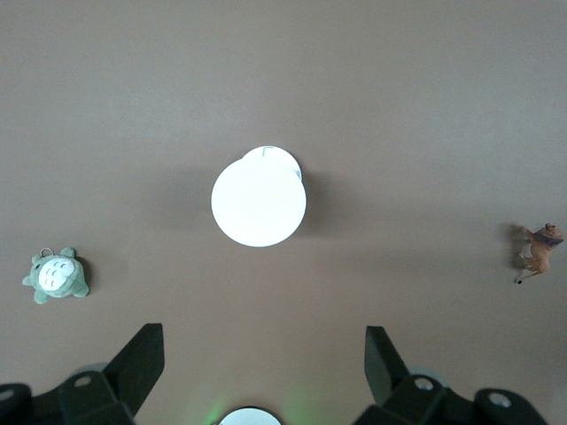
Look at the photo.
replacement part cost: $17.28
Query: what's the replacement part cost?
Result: $17.28
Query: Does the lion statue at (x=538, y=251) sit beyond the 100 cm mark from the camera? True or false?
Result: false
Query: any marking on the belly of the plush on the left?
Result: dark lines on a white patch
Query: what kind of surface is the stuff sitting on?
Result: plain grey-beige flat surface
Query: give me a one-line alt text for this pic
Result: A small plush, a round white object and a brown animal figurine spread out on a plain surface, with black gripper fingers at the bottom.
